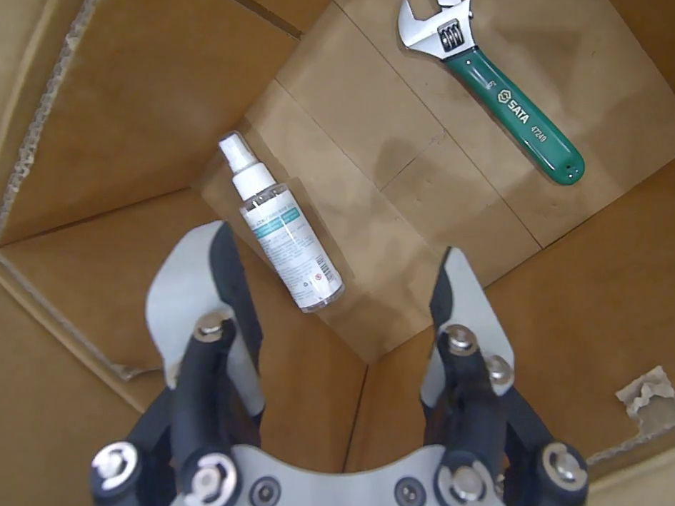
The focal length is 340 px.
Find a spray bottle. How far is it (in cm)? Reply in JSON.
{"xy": [278, 230], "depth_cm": 24.2}
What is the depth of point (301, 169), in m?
0.259
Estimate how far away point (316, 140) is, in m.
0.250
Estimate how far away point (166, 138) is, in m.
0.195
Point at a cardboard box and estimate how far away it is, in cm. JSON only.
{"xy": [41, 50], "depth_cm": 10.4}
